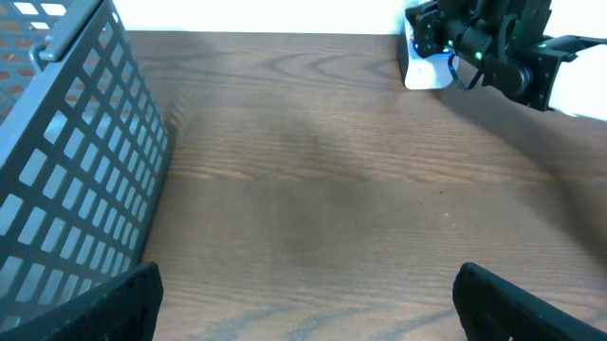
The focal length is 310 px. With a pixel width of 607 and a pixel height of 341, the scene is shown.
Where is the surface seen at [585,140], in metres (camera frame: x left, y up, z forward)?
(-0.474, 0.051, 0.517)

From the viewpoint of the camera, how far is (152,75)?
58.3cm

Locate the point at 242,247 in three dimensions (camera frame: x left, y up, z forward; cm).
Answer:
(8.9, -10.7, 42.8)

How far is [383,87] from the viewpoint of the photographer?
1.872 ft

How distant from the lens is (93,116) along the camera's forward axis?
0.278 m

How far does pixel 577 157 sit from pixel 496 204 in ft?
0.586

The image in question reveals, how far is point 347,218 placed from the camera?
0.449m

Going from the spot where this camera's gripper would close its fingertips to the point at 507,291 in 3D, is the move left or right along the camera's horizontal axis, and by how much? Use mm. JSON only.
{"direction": "right", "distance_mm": 50}

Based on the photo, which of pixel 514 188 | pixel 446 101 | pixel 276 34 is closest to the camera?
pixel 514 188

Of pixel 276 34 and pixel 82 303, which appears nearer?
pixel 82 303

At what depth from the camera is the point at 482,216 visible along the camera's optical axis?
45.2 centimetres

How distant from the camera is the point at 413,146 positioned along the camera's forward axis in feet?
1.671

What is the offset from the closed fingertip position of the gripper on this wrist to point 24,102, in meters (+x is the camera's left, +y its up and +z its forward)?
(0.184, 0.079, 0.105)

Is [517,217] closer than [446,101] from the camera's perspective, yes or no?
Yes

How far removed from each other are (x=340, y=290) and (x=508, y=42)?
36.3cm

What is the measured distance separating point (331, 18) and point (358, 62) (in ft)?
0.364

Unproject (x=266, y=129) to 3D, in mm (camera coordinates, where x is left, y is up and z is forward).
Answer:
(68, 71, 524)

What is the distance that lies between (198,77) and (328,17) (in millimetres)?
284

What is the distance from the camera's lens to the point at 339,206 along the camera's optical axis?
459 millimetres

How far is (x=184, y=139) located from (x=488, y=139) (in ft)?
1.677

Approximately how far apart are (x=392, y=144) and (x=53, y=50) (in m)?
0.439

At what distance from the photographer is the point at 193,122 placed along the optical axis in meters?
0.530

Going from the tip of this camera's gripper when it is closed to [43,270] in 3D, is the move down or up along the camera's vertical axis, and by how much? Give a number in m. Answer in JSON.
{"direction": "down", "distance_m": 0.043}

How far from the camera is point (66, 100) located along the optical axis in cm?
25.3

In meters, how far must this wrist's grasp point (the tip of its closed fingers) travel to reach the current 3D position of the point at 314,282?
0.332

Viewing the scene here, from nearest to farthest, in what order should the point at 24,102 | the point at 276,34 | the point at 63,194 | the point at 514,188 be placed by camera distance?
1. the point at 24,102
2. the point at 63,194
3. the point at 514,188
4. the point at 276,34

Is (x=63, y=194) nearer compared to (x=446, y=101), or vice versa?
(x=63, y=194)
